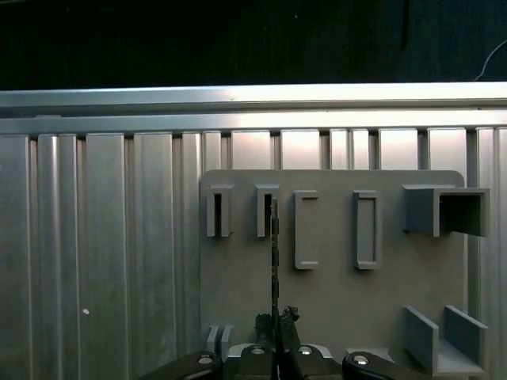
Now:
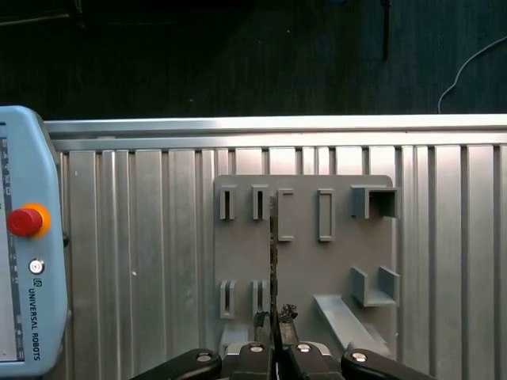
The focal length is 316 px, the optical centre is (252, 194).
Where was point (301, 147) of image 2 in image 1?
[328, 130]
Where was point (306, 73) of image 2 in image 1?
[316, 63]
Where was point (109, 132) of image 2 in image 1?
[52, 108]
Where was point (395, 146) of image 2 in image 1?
[467, 128]
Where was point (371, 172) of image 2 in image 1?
[432, 167]
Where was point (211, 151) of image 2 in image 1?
[196, 135]
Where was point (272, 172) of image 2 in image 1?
[285, 167]
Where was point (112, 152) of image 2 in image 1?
[52, 137]
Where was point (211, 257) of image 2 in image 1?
[196, 291]
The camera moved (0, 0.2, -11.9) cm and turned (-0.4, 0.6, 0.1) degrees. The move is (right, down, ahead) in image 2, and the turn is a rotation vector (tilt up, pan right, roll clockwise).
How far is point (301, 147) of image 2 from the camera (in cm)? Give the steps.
In image 1: (328, 130)
Lens distortion: small
Corrected for the turn = (328, 130) rotated by (0.4, -0.6, -0.1) degrees = (325, 128)
Shift in x = 325 - 301 = 24 px
Pixels from centre = 325 - 252 = 73 px
Depth = (focal length * move right - pixels from centre * move ahead) / shift = (316 * 0 - 73 * (-11.9)) / 24 = (0 - (-868.7)) / 24 = 868.7 / 24 = 36.2 cm
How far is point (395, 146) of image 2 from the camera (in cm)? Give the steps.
In image 1: (467, 128)
Lens distortion: small
Corrected for the turn = (467, 128) rotated by (0.4, -0.6, -0.1) degrees = (462, 126)
Shift in x = 462 - 395 = 67 px
Pixels from centre = 462 - 252 = 210 px
Depth = (focal length * move right - pixels from centre * move ahead) / shift = (316 * 0 - 210 * (-11.9)) / 67 = (0 - (-2499)) / 67 = 2499 / 67 = 37.3 cm
